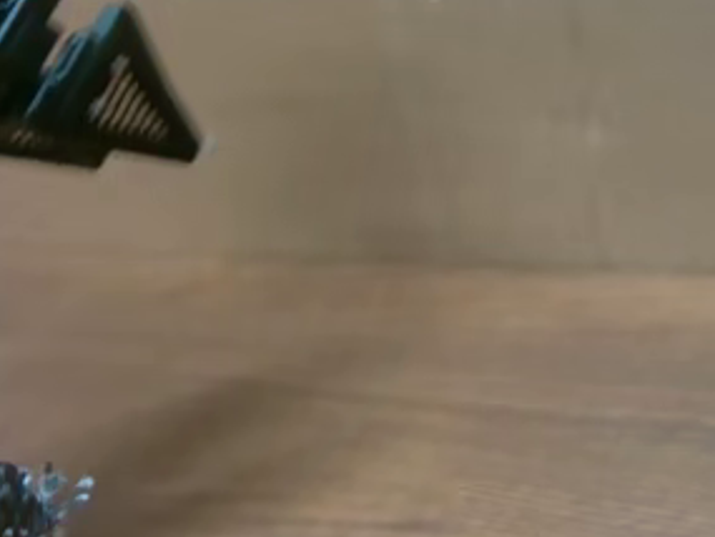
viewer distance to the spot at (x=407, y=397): 0.546 m
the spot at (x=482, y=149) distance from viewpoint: 0.609 m
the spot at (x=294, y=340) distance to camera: 0.648 m
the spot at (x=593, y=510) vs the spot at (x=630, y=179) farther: the spot at (x=630, y=179)
